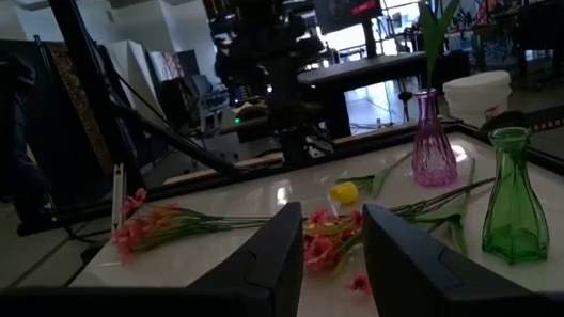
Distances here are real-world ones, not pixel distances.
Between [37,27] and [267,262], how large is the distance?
5.248 metres

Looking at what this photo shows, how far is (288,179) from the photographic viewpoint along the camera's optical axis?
0.706 m

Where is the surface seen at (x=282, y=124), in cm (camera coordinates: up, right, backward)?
(6.8, 0.2, -70.1)

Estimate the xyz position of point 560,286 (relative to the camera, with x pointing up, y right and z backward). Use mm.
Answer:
(-113, 246, -293)

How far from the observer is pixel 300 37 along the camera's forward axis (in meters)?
0.573

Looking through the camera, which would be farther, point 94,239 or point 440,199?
point 94,239

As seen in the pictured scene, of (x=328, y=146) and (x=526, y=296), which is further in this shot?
(x=328, y=146)

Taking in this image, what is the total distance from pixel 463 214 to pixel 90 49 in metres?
0.717

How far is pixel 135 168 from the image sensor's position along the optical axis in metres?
0.773

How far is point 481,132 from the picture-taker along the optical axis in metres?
0.656

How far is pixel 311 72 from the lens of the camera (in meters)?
1.433

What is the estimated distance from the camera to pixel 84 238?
722mm

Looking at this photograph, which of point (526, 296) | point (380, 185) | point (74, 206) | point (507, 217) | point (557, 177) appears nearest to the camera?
point (526, 296)

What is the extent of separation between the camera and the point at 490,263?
340 millimetres

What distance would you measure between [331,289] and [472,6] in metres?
5.195

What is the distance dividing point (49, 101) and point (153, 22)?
228.4cm

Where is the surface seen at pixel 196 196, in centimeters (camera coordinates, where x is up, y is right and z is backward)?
(-8.1, -17.9, -74.1)

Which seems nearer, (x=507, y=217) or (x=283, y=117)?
(x=507, y=217)

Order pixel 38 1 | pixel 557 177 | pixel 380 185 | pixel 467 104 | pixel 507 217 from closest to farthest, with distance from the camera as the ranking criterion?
pixel 507 217 → pixel 557 177 → pixel 380 185 → pixel 467 104 → pixel 38 1

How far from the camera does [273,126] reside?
710mm

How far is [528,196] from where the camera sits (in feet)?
1.063

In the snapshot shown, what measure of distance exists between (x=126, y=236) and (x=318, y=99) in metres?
0.745

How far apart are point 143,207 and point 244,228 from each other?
31.9cm
